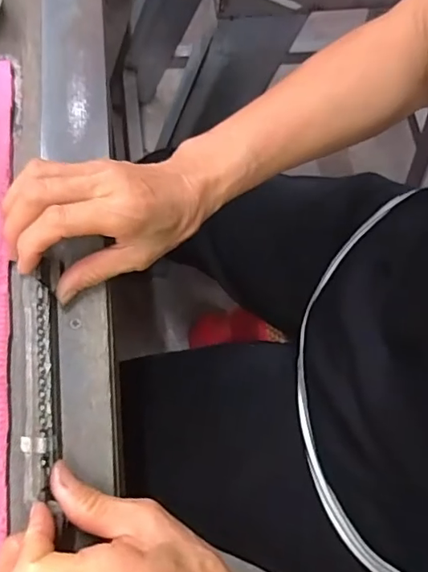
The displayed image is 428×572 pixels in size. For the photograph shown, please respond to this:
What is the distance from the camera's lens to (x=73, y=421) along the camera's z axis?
0.314 meters

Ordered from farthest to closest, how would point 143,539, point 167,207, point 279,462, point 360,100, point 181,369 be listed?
point 181,369
point 279,462
point 360,100
point 167,207
point 143,539

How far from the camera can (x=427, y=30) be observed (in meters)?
0.333

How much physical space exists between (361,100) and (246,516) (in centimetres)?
35.3

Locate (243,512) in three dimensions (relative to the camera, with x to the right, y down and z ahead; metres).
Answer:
(0.023, 0.195, 0.467)

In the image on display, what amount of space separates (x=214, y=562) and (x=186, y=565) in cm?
1.8

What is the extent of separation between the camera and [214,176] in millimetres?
337

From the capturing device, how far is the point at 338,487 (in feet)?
1.438

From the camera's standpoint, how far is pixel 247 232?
0.608m

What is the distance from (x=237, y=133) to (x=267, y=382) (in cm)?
26.5

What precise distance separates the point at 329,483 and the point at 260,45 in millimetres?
452

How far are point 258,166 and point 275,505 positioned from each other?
29.3cm

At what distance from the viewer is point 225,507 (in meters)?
0.468

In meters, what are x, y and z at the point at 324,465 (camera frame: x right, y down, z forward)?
(0.089, 0.148, 0.454)

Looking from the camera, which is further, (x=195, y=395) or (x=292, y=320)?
(x=292, y=320)

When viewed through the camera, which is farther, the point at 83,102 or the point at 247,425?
the point at 247,425

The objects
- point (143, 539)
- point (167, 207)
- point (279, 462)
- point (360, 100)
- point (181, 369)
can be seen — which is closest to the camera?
point (143, 539)

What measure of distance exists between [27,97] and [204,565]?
0.326m

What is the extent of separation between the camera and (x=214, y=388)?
1.702 ft

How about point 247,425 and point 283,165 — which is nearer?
point 283,165

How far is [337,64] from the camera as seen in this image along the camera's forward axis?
360 millimetres

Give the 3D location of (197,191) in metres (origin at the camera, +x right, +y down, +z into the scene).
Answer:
(-0.012, -0.062, 0.327)

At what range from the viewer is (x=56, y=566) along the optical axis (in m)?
0.229
